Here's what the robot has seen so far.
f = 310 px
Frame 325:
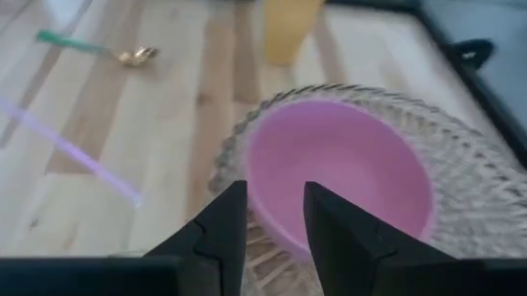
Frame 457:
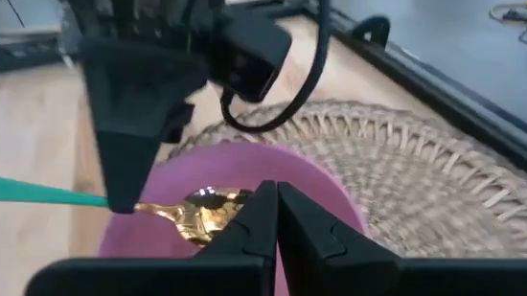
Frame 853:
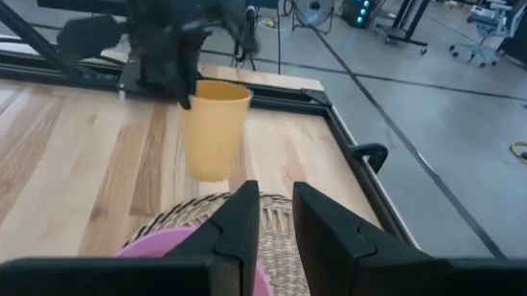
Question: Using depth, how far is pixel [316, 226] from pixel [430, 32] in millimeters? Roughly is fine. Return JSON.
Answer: {"answer_mm": 6022}

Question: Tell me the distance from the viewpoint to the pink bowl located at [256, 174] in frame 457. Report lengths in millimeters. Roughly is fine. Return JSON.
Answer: {"answer_mm": 214}

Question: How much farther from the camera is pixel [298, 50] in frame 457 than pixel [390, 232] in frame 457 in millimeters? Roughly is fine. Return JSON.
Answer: {"answer_mm": 230}

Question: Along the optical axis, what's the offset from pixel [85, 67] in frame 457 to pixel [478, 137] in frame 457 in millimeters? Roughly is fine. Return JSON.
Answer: {"answer_mm": 196}

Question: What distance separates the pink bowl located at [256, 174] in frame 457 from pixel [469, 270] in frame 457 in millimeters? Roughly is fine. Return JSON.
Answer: {"answer_mm": 179}

